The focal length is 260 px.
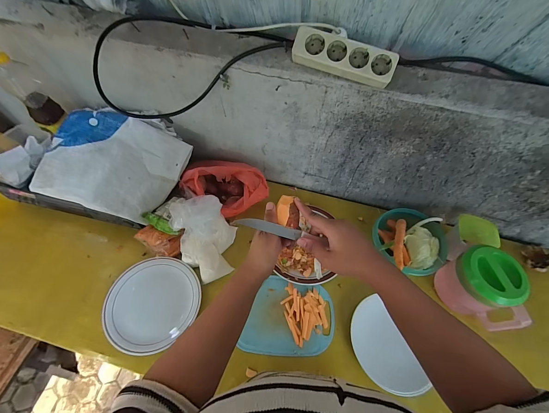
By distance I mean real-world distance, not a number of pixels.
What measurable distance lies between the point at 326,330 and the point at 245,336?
19.7cm

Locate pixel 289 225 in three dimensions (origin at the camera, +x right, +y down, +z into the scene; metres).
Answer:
(0.023, 0.030, 0.406)

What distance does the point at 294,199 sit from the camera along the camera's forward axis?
0.422m

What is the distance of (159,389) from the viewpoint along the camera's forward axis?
0.310m

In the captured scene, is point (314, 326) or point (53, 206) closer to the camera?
point (314, 326)

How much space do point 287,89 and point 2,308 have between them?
0.853 meters

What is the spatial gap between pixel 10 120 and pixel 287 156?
101.9 cm

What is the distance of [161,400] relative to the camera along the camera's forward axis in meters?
0.303

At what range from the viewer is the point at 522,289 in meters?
0.554

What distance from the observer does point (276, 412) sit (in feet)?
0.744

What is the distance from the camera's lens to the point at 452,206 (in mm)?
773

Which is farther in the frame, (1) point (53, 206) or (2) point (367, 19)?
(1) point (53, 206)

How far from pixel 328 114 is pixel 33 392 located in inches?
65.77

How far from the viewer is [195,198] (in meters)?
0.703

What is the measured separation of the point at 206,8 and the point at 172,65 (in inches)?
5.72

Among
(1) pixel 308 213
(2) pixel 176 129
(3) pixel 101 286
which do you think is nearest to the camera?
(1) pixel 308 213

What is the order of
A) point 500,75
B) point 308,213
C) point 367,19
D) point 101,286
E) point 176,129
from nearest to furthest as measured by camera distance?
point 308,213
point 367,19
point 500,75
point 101,286
point 176,129

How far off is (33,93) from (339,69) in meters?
0.782

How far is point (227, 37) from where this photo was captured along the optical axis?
56.9 cm

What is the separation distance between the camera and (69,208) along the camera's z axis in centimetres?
71.5

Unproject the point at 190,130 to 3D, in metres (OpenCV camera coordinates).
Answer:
(-0.260, -0.233, 0.803)

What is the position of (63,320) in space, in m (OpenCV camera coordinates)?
(-0.513, 0.276, 0.632)

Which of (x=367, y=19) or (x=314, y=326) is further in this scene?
(x=314, y=326)
